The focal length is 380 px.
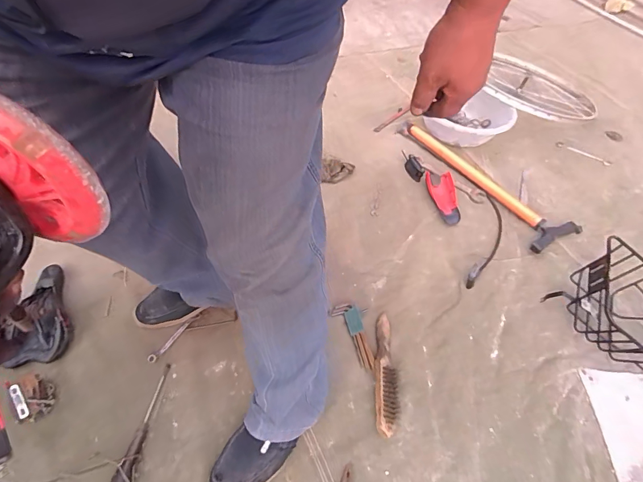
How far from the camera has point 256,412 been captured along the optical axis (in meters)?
0.655

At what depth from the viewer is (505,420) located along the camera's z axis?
2.518 feet

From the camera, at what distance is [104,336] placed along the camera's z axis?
793 mm

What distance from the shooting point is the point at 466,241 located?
1.054m

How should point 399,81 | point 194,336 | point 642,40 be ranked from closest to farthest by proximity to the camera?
1. point 194,336
2. point 399,81
3. point 642,40

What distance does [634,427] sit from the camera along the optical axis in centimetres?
75.7

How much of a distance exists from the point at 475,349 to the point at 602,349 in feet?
0.953

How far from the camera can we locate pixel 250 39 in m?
0.314

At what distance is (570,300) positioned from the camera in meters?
0.900

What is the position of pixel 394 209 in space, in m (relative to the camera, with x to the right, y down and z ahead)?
(0.220, -0.094, 1.126)

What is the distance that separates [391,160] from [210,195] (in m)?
0.957

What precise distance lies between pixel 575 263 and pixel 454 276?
35.6 centimetres

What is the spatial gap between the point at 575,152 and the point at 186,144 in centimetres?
142.8

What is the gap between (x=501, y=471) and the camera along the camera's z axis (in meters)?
0.706

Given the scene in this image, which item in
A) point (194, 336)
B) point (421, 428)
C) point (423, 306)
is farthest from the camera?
point (423, 306)

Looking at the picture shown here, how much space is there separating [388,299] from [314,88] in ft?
2.132

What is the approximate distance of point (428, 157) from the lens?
1.277m

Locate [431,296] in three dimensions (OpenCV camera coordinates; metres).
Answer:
(0.276, 0.139, 0.942)

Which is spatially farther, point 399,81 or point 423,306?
point 399,81

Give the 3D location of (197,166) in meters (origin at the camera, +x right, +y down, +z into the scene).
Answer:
(-0.125, -0.076, 0.385)

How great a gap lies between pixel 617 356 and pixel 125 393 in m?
1.052

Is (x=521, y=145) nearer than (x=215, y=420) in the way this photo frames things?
No

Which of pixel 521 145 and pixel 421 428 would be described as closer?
pixel 421 428
